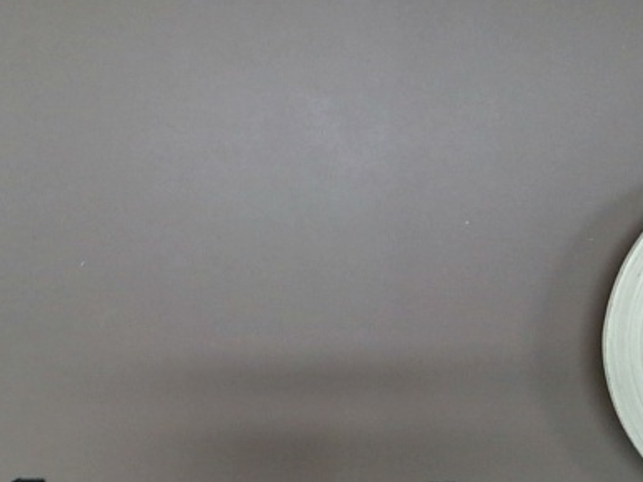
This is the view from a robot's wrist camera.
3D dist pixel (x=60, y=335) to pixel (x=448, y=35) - 42.8 centimetres.
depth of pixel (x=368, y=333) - 55.6 centimetres.
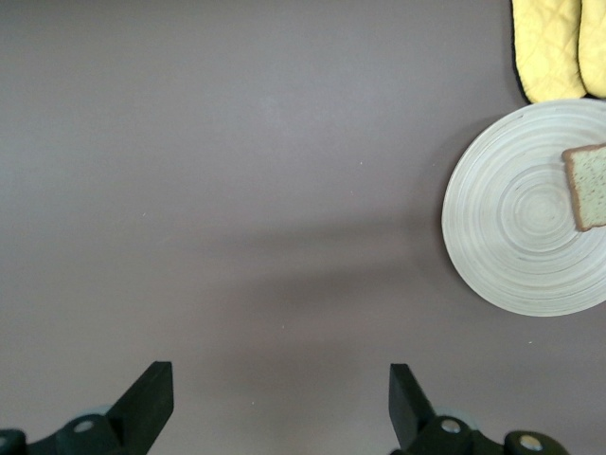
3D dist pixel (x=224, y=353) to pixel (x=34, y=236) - 35.6 centimetres.
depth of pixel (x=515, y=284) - 53.9 centimetres.
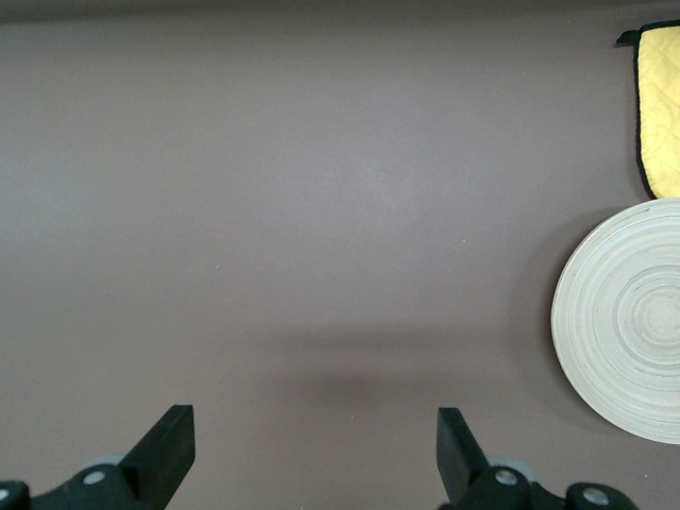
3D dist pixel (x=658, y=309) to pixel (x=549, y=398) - 17.6 centimetres.
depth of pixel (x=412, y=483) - 55.9 centimetres.
